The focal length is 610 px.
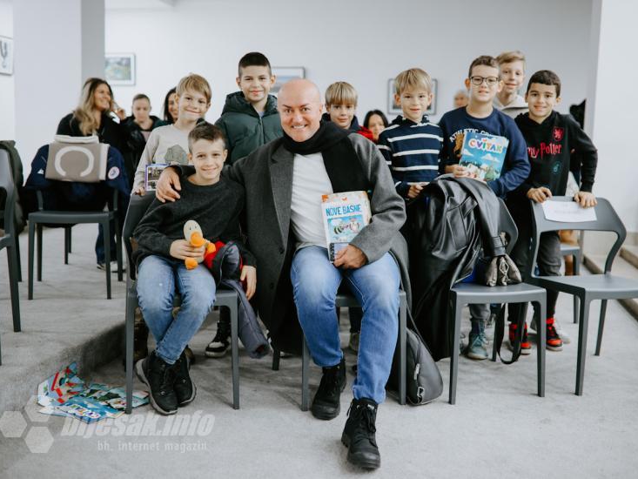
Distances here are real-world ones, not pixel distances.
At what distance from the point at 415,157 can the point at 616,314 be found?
5.99 feet

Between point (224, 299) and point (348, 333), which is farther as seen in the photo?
point (348, 333)

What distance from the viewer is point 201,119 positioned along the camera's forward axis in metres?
3.10

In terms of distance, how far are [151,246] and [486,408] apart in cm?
139

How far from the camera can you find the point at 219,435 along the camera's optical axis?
2043 mm

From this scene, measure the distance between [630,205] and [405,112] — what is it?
126 inches

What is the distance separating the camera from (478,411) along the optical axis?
7.42 ft

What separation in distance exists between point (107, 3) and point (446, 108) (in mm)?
5177

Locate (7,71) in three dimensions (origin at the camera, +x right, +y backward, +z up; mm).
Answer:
(-4905, -9582, 2638)

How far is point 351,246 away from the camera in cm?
222

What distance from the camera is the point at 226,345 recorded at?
2893 millimetres

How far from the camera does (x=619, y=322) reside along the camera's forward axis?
3479mm

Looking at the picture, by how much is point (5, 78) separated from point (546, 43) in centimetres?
813

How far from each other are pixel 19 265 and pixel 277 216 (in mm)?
2368

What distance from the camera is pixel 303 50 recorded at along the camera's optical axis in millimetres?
8883

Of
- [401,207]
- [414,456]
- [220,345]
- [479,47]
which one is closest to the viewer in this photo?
[414,456]

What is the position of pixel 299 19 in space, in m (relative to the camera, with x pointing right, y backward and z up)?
(-0.28, -8.85, 3.20)

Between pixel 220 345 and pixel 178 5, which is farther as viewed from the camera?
pixel 178 5

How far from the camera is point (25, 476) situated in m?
1.77

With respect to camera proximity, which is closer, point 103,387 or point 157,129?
point 103,387

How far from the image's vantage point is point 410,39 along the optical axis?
28.3ft

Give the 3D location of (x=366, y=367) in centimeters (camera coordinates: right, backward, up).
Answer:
(16, -209, -44)

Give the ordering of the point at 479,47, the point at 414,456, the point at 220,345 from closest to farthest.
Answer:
the point at 414,456
the point at 220,345
the point at 479,47
